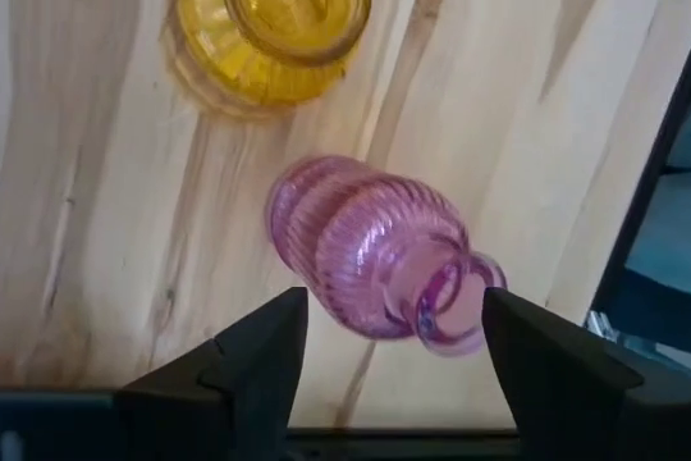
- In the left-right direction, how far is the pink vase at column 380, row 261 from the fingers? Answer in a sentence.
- The left-right offset of the pink vase at column 380, row 261 with respect to the end effector is 0.5 cm left.
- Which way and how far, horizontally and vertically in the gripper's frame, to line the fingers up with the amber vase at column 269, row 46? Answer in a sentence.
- To center the amber vase at column 269, row 46 on the tool axis, the gripper moves 3.2 cm left and 6.4 cm up.
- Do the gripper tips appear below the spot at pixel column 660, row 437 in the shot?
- No.
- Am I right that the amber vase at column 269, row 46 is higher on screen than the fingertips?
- Yes.
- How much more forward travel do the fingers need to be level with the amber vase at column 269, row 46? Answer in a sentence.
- The approach-axis offset between the TCP and the amber vase at column 269, row 46 is 0.9 cm.
